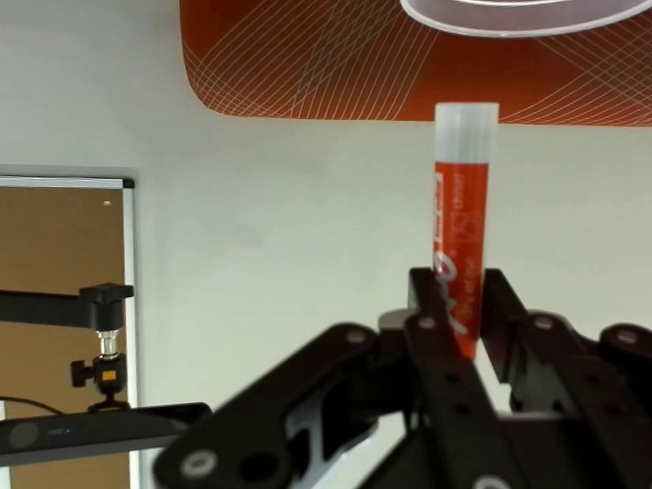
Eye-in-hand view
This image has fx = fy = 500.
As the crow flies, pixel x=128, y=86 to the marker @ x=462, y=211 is 1039 mm.
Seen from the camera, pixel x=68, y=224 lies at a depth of 1092 mm.
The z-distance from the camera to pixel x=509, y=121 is 863 mm.
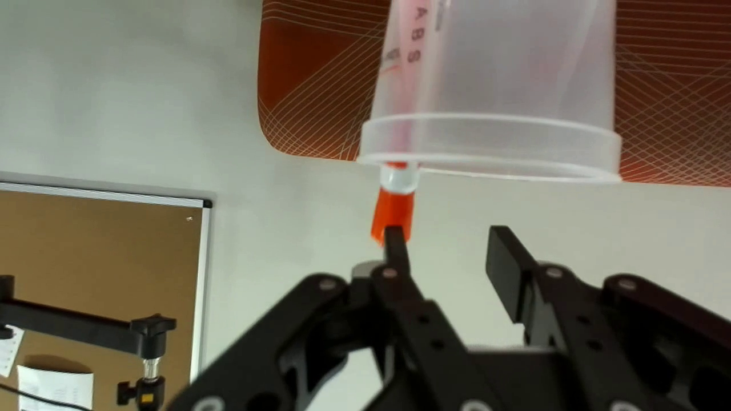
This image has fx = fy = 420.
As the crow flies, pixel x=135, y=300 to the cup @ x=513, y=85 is 1223 mm.
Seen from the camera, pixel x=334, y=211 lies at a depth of 1038 mm.
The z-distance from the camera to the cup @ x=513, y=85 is 112 mm.
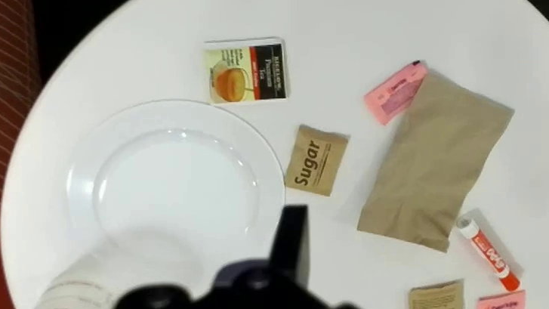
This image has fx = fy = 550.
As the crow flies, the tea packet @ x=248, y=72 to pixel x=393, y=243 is 235 mm.
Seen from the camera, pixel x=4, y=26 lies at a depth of 705 mm.
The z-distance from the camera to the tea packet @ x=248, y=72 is 476 mm.
